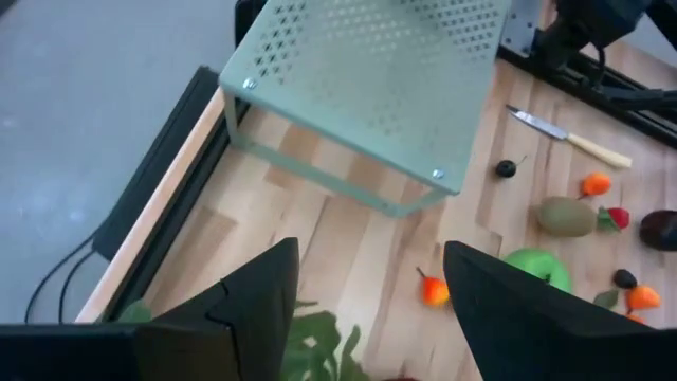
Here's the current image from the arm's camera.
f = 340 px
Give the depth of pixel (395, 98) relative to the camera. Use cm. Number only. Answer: 29.9
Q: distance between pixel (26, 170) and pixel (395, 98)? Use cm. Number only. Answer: 132.7
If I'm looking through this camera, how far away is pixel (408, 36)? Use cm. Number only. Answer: 32.2
